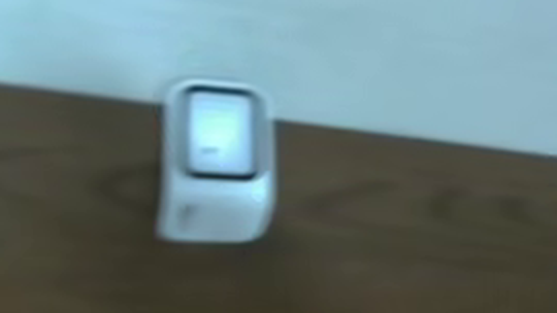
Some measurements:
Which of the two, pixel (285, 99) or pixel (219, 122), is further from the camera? pixel (285, 99)
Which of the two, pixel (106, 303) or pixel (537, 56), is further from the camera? pixel (537, 56)
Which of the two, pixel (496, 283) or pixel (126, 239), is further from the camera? pixel (496, 283)
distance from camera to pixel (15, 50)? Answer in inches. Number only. 24.1
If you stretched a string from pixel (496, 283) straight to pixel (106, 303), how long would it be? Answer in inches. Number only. 14.8
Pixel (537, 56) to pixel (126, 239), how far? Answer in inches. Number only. 17.0
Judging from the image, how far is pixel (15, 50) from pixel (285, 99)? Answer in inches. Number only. 10.3
